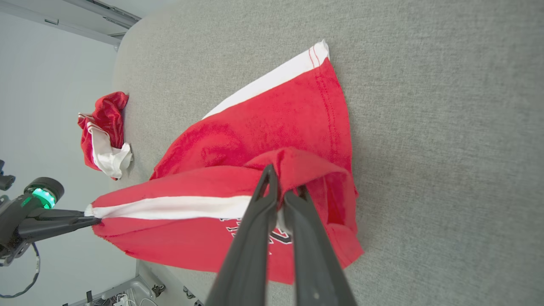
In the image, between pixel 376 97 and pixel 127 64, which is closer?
pixel 376 97

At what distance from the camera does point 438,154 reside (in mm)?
156

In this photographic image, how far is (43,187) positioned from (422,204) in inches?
18.62

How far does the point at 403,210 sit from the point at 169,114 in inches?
13.91

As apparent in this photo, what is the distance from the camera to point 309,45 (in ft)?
0.73

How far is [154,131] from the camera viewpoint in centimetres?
38.1

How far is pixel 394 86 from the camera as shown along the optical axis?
0.575 feet

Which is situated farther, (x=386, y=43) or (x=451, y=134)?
(x=386, y=43)

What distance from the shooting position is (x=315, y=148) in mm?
201

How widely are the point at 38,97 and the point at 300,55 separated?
100.0 centimetres

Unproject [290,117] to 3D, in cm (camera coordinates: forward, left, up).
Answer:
(21.7, -2.0, 3.5)

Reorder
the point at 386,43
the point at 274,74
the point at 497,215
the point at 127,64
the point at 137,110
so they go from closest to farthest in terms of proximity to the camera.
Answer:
the point at 497,215 → the point at 386,43 → the point at 274,74 → the point at 137,110 → the point at 127,64

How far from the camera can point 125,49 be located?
0.50 meters

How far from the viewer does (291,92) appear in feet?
0.72

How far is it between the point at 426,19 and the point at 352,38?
5.9 centimetres

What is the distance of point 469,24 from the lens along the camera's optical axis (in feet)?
0.49

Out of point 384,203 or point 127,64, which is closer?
point 384,203

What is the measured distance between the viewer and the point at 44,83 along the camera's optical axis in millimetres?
714

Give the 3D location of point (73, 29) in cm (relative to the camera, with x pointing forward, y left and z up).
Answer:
(74.5, 74.2, 46.0)

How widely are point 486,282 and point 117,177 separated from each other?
1.909 ft

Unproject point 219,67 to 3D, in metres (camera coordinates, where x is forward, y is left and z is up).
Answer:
(0.293, 0.073, 0.118)

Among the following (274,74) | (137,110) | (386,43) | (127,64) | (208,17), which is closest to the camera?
(386,43)

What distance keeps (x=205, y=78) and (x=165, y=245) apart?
0.23 meters
